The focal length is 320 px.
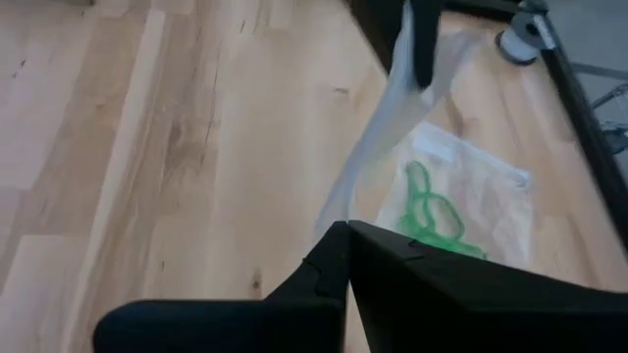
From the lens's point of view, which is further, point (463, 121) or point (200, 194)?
point (463, 121)

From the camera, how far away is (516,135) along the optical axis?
39.5cm

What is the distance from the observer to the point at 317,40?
0.381 metres

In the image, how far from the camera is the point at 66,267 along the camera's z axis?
0.228 m

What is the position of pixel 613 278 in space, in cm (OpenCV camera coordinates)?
(31.9, 10.8, 33.9)

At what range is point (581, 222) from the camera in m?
0.362

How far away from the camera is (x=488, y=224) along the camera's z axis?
32.9cm

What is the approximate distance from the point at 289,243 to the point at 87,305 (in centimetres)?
15.2

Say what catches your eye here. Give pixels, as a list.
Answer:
- narrow strip (378, 137)

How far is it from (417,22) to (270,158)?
22.8cm

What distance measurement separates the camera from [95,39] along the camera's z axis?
12.27 inches

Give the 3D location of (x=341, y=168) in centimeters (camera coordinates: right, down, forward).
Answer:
(2.6, -1.0, 31.5)

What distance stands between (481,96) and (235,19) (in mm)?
319

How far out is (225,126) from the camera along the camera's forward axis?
1.001 feet

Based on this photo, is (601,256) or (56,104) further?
(601,256)

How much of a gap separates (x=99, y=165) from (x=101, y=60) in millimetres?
114

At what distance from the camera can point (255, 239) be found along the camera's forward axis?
0.878ft

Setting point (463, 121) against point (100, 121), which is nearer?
point (100, 121)
